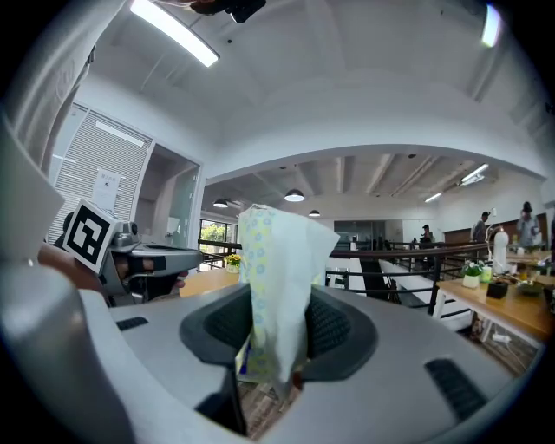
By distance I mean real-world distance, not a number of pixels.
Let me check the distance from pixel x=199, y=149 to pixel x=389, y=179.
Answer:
Roughly 5.55 m in a straight line.
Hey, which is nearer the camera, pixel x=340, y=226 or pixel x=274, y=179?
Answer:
Pixel x=274, y=179.
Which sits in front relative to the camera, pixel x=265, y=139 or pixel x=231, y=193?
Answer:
I'd say pixel x=265, y=139.
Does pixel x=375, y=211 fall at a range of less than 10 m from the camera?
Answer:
yes
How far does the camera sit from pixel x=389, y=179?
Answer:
Around 3.65 m.
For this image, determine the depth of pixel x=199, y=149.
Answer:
Looks like 1.89 m.
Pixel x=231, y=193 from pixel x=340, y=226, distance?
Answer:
Approximately 4.89 m.
